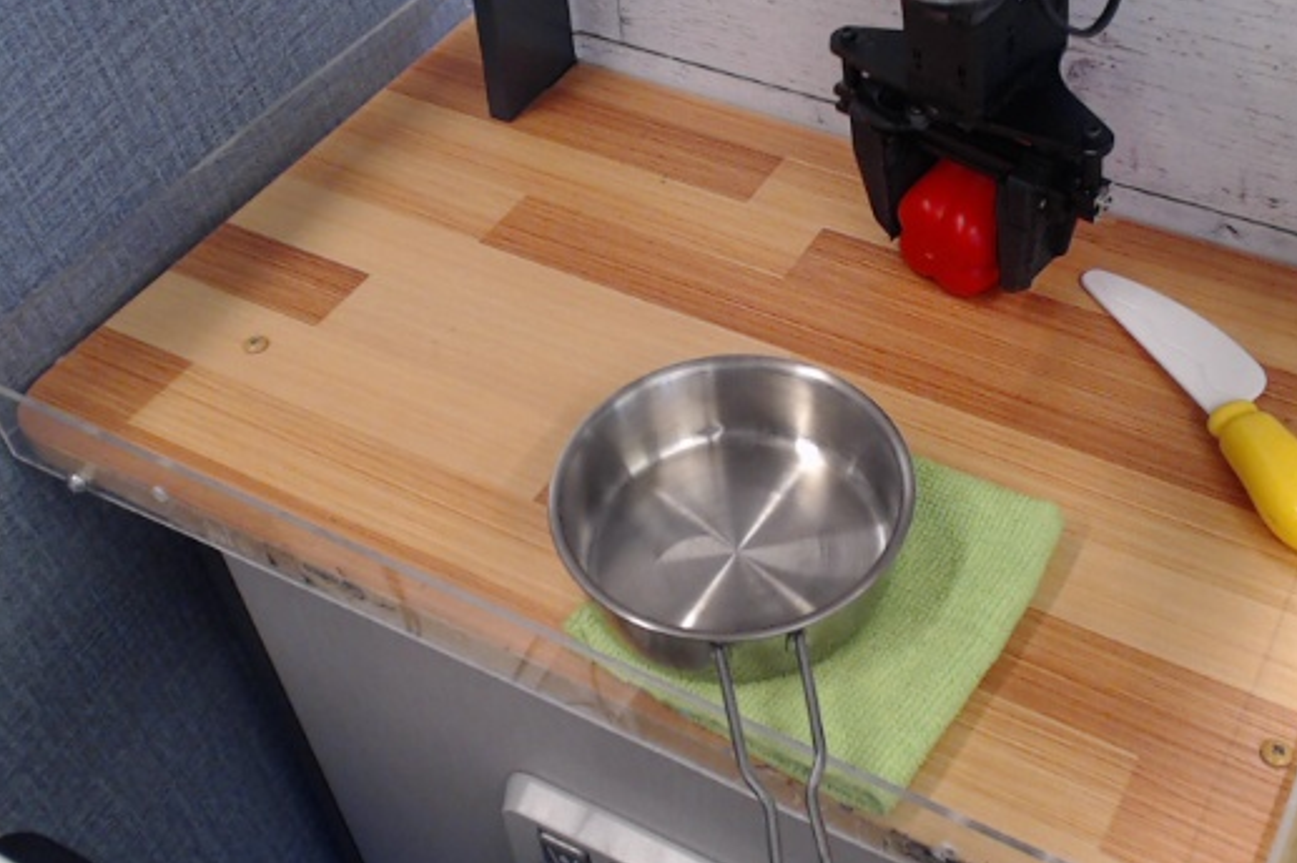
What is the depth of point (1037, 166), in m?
0.456
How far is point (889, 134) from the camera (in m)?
0.486
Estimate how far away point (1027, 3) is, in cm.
44.3
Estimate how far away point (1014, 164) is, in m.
0.464
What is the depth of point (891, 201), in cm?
50.8
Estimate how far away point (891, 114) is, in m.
0.488
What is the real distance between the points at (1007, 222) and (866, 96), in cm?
6.3
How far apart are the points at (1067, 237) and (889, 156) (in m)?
0.063
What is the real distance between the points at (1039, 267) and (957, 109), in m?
0.058
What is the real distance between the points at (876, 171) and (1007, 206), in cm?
5.3
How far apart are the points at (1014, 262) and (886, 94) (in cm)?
6.7
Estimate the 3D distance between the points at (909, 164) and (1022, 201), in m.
0.061
